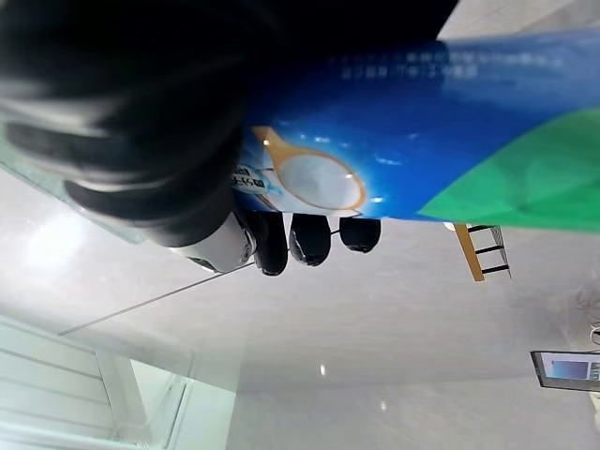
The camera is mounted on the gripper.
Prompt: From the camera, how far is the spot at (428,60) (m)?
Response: Depth: 0.063 meters.

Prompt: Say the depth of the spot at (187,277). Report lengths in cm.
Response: That's 80.5 centimeters.

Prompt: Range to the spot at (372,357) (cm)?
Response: It's roughly 113.0 centimeters from the lens.

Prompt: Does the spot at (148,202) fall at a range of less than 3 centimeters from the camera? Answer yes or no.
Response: No.

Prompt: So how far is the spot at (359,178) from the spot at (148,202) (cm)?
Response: About 5.4 centimeters.

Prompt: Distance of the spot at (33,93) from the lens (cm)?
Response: Roughly 4.7 centimeters.

